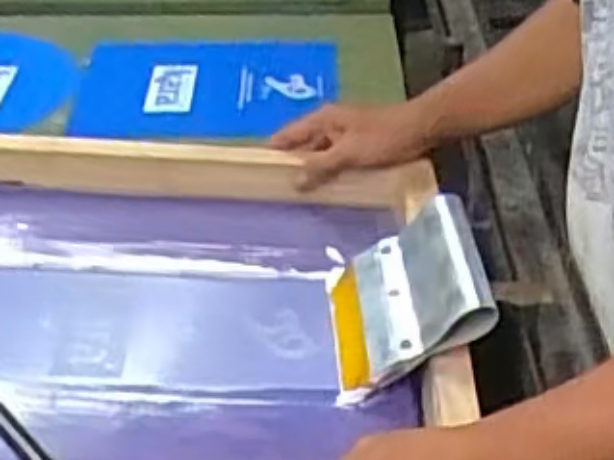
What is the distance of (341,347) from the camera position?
83.3cm

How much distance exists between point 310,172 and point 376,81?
43.8 cm

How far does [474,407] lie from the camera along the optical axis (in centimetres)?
75.6

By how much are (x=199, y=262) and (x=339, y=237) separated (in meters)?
0.138

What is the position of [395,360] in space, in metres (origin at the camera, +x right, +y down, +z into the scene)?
(0.065, 0.095, 0.792)

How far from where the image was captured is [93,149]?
1.008m

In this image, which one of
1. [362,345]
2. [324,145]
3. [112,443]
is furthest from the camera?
[324,145]

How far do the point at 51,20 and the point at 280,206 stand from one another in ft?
1.738

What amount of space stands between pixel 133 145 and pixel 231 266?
170mm

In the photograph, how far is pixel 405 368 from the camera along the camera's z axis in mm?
787

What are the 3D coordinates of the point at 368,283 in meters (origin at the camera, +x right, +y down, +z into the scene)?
(0.050, 0.043, 0.867)

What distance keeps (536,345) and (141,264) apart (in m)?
0.328

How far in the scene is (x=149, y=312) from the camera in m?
0.865

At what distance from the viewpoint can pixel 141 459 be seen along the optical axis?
742 mm

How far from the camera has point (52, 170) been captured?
3.258 ft

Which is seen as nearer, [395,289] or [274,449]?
[274,449]

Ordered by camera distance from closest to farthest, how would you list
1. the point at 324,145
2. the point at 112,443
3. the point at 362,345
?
the point at 112,443 < the point at 362,345 < the point at 324,145

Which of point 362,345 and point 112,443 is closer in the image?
point 112,443

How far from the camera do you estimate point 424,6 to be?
190.4 cm

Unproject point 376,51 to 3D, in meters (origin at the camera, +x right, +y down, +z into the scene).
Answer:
(0.090, -0.228, 1.393)

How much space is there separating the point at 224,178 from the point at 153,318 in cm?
19.2

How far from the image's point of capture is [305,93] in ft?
4.207
